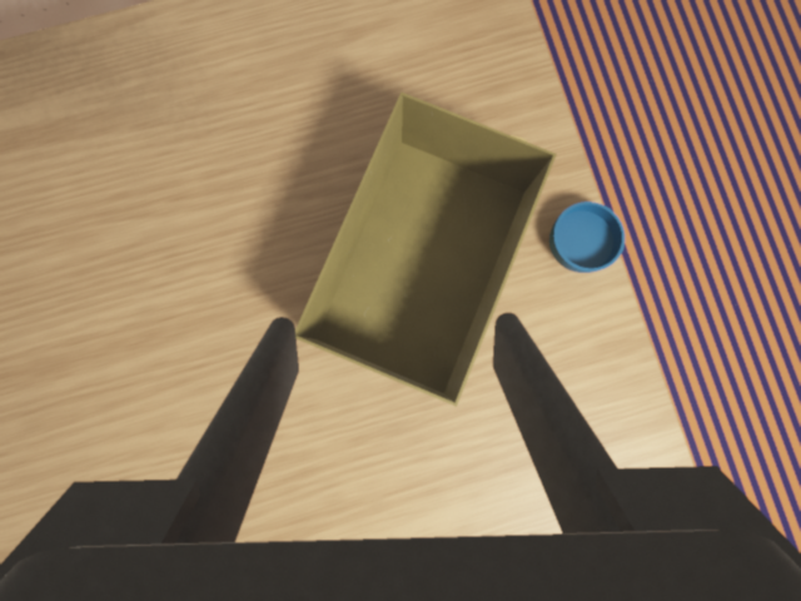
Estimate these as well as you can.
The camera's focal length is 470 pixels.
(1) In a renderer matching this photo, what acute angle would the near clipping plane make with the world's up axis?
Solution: around 83°
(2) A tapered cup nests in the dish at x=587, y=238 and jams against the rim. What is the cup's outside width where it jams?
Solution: around 50 mm
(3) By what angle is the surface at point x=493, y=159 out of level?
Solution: around 90°
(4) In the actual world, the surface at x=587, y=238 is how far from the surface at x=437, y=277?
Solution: around 123 mm
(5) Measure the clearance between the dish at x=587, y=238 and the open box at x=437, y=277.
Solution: around 27 mm
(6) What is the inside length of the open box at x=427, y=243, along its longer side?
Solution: around 173 mm
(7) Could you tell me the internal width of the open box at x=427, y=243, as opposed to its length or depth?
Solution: around 107 mm
